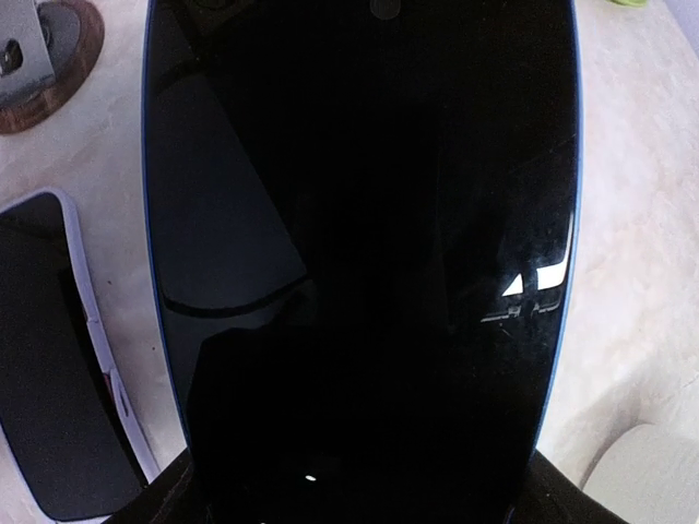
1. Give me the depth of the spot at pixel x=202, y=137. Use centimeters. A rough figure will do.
6
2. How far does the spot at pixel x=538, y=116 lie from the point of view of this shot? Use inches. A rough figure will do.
2
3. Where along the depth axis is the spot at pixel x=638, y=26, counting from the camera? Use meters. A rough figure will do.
0.25
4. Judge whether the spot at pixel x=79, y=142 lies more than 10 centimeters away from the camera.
yes
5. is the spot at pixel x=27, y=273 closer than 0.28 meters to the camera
yes
